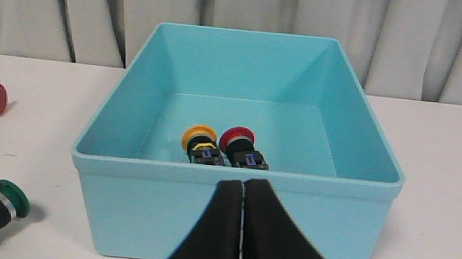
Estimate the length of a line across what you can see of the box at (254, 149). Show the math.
Physical span ~ 24.1 cm
Endpoints: (82, 134), (396, 162)
Span in pixels = sqrt((396 - 82)**2 + (162 - 134)**2) = 315 px
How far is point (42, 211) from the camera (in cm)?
41.4
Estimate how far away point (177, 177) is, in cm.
32.1
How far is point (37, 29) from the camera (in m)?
0.66
